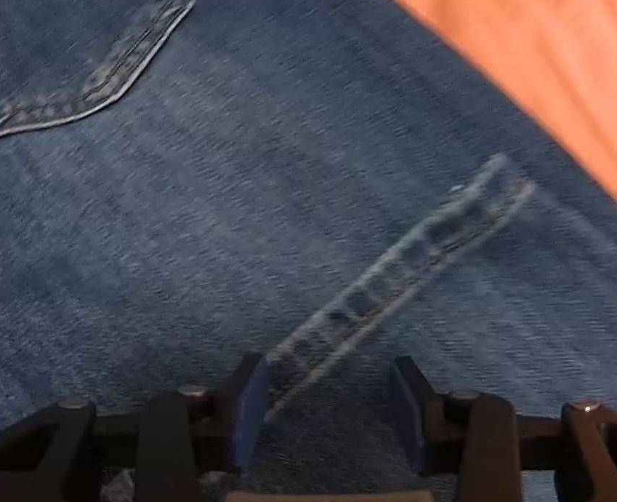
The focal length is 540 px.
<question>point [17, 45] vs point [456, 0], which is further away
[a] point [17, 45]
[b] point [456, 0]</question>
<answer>[b] point [456, 0]</answer>
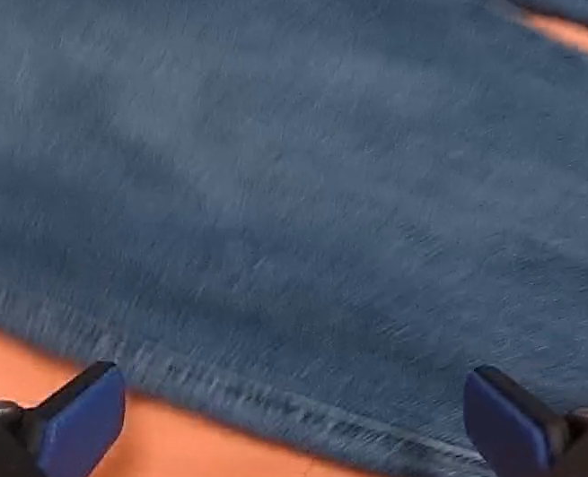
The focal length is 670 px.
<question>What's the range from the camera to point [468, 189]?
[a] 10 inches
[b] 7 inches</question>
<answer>[a] 10 inches</answer>
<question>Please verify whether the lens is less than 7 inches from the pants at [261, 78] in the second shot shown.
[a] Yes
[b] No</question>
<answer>[b] No</answer>
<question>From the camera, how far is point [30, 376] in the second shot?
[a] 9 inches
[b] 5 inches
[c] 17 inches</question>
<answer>[a] 9 inches</answer>
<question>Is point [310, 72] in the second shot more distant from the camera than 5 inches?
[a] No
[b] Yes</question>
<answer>[b] Yes</answer>
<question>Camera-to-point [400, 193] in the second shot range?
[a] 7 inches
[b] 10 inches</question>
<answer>[b] 10 inches</answer>
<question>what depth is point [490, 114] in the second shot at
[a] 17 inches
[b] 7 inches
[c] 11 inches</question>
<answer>[c] 11 inches</answer>
